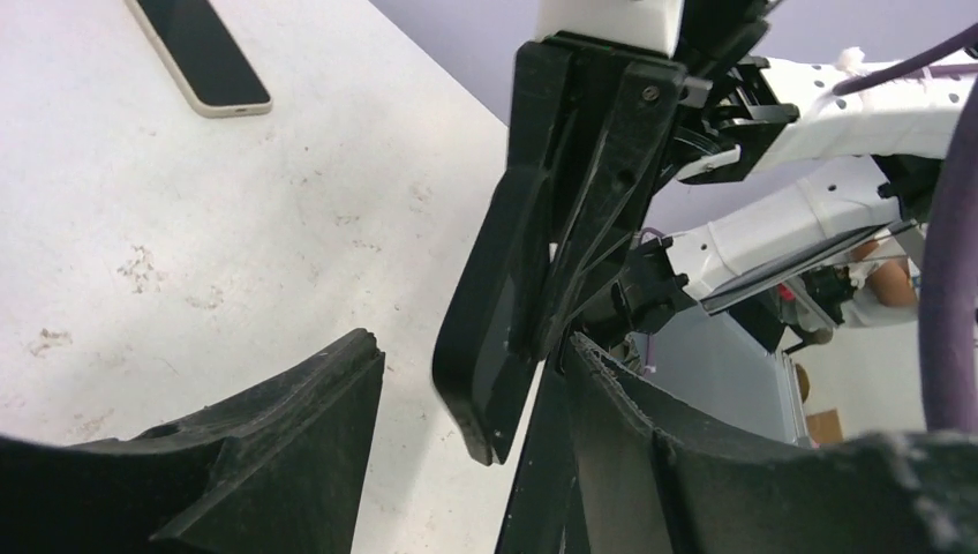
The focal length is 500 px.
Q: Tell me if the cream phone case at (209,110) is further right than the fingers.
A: No
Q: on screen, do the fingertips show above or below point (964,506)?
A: Above
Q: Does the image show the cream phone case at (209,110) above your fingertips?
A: Yes
